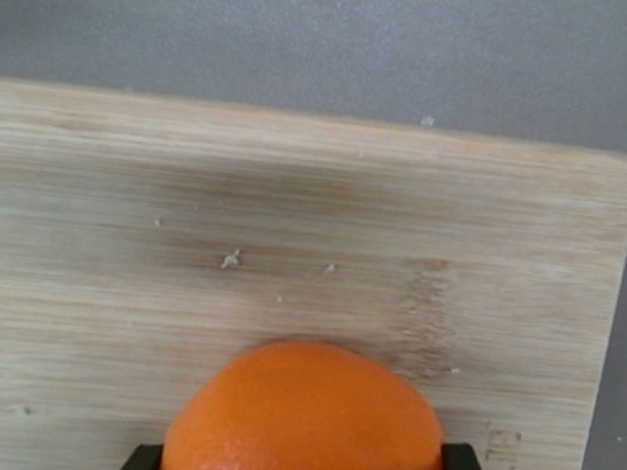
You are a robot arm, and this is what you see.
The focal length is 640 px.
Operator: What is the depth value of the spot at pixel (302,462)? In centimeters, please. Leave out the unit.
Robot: 13.1
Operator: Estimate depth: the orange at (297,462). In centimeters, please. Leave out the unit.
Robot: 13.1
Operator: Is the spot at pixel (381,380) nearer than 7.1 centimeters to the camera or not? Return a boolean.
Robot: False
